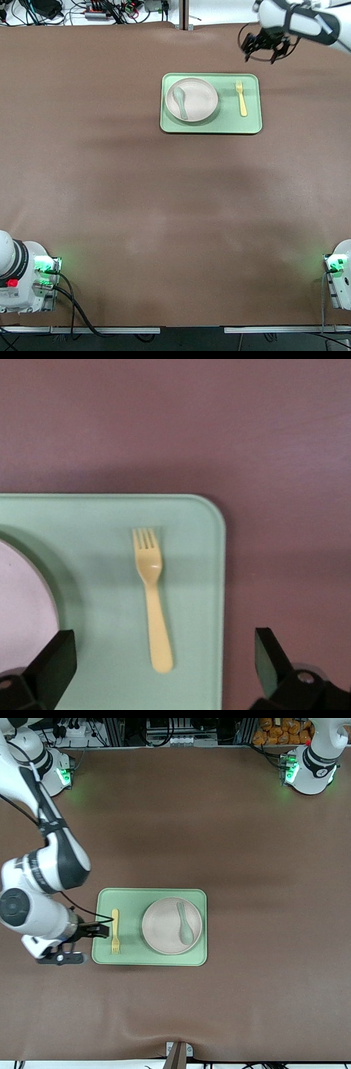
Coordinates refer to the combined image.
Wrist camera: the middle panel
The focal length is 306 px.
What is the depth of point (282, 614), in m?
0.298
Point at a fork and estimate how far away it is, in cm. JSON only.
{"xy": [153, 596], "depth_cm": 30.4}
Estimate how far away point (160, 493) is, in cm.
29.2
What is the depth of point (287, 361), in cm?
25.7
